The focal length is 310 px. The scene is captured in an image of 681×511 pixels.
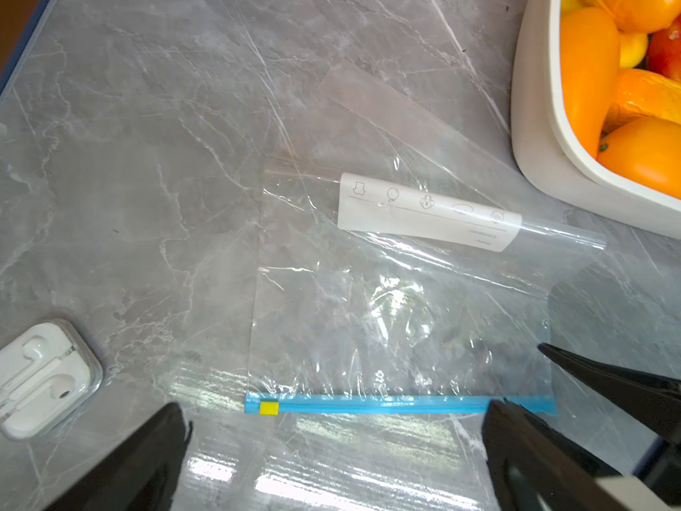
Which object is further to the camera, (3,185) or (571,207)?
(571,207)

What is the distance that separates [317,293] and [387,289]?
61mm

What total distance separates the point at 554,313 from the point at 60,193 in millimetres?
436

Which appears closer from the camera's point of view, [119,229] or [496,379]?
[119,229]

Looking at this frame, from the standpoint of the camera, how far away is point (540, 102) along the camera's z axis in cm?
24.8

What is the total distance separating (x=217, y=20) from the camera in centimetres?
28.2

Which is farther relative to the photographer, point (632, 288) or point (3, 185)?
point (632, 288)

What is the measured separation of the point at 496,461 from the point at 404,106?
0.929ft

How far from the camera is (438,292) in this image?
277 mm

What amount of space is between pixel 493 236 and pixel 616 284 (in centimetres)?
15.7

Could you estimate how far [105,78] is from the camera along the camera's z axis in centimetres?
25.9

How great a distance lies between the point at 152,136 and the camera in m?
0.26

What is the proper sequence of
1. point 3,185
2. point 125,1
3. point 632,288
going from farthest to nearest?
point 632,288 → point 125,1 → point 3,185

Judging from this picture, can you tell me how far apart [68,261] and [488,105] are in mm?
400

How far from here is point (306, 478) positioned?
0.24 meters

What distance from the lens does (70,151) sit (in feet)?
0.81

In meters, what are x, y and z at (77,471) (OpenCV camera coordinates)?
(-0.184, 0.142, 0.219)

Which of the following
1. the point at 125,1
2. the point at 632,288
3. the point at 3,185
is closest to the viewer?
the point at 3,185

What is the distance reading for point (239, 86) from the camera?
10.88 inches

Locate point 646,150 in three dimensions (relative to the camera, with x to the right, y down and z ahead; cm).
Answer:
(25.4, -8.2, 25.6)

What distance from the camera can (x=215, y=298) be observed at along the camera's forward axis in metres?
0.25

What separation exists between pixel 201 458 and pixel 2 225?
0.737 feet

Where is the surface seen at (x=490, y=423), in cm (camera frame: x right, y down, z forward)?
(4.5, 4.7, 9.5)
